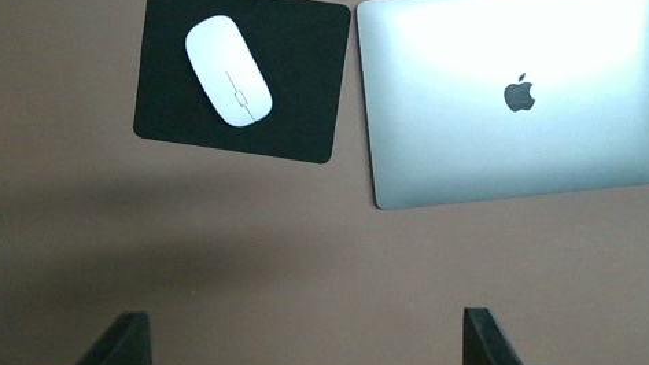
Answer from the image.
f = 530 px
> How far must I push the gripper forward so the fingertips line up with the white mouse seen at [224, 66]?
0.361 m.
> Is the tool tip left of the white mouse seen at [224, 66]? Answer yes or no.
No.
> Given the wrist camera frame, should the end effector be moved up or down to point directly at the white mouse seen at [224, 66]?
Up.
